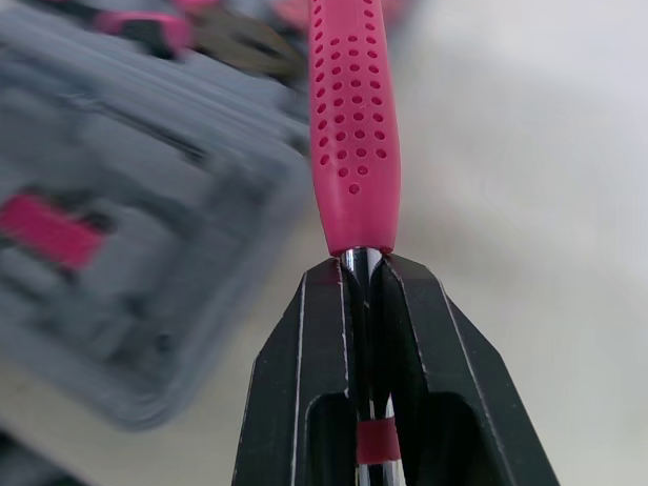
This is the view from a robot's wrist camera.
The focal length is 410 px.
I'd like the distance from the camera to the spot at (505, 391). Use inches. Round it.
approx. 2 in
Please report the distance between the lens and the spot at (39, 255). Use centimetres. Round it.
approx. 16 cm
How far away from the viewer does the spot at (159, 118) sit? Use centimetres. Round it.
approx. 18 cm
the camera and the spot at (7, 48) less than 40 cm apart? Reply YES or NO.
YES
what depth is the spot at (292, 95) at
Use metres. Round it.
approx. 0.18 m
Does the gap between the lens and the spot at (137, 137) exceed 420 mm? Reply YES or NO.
NO
